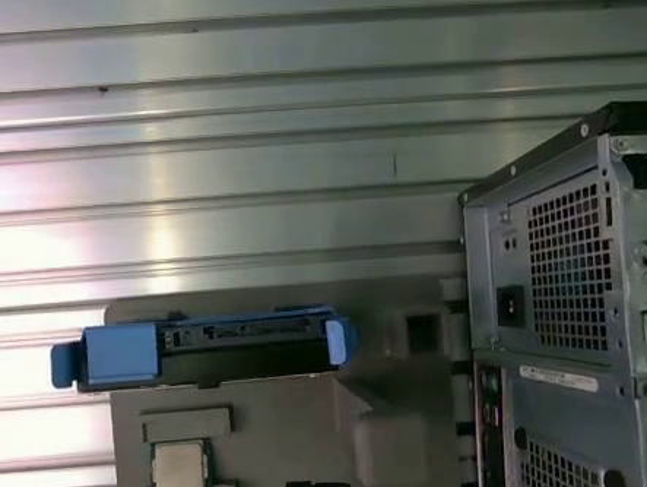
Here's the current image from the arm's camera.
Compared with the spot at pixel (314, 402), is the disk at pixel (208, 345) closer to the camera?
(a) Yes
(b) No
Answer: (a)
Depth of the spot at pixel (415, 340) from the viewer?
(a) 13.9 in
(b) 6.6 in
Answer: (a)
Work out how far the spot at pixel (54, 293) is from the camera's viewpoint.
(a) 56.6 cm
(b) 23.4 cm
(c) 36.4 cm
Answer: (c)
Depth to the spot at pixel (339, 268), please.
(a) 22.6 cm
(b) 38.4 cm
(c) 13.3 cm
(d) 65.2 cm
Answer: (b)
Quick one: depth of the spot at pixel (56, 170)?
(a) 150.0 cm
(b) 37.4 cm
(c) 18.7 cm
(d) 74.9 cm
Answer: (b)
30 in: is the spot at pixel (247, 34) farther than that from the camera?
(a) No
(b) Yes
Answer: (a)
